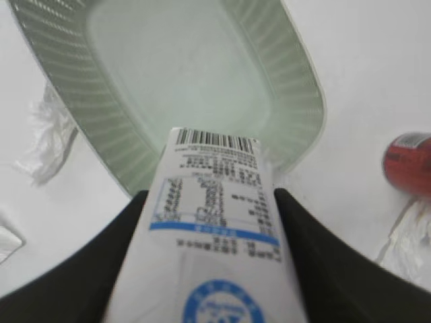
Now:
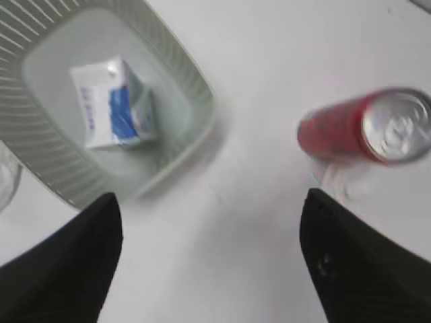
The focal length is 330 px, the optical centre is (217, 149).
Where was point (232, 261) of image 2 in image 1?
hidden
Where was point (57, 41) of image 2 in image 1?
out of view
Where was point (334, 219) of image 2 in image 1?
on the gripper
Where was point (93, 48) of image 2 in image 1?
[174, 11]
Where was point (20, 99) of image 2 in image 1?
[83, 61]
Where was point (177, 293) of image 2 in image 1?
hidden
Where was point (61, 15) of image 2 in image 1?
out of view
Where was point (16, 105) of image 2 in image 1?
[80, 68]
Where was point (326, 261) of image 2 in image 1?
on the gripper
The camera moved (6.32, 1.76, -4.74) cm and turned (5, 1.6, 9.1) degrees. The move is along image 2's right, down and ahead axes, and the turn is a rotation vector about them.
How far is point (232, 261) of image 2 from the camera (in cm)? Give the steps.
Match in image 1: hidden, so can't triangulate
Estimated depth ≈ 34.3 cm
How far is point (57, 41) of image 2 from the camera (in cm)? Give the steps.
Match in image 1: out of view, so can't triangulate
Estimated depth ≈ 33.2 cm
